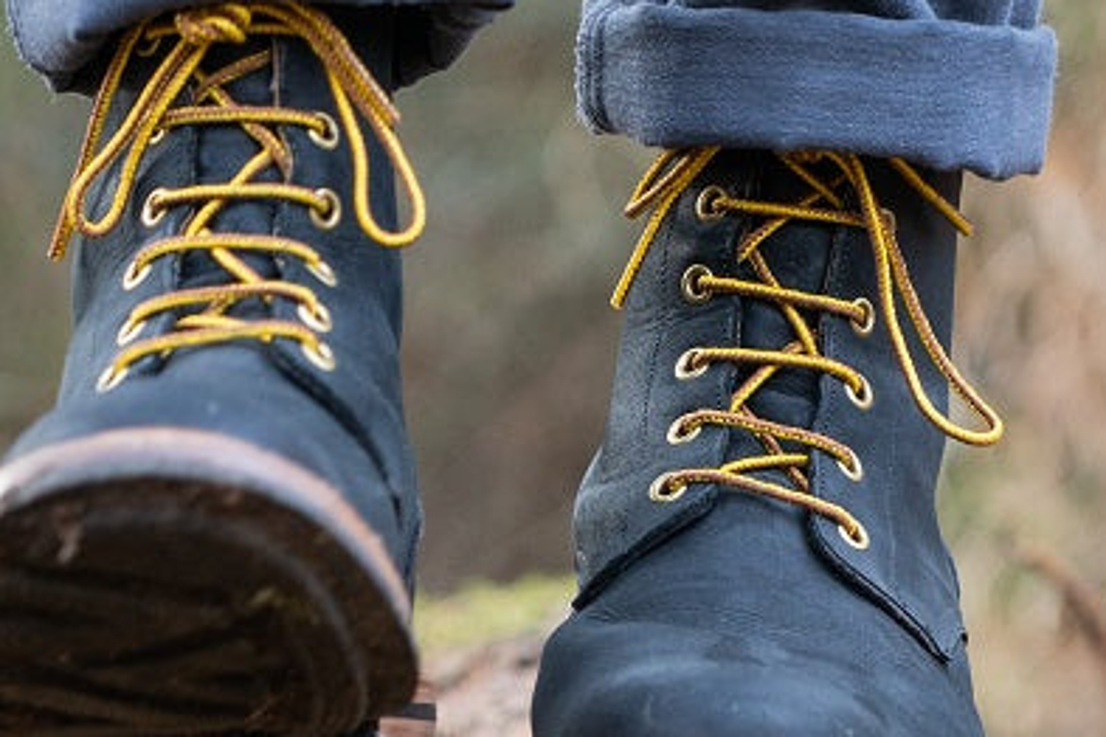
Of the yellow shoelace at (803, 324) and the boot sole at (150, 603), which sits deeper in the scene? the yellow shoelace
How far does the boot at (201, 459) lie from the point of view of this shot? 31.7 inches
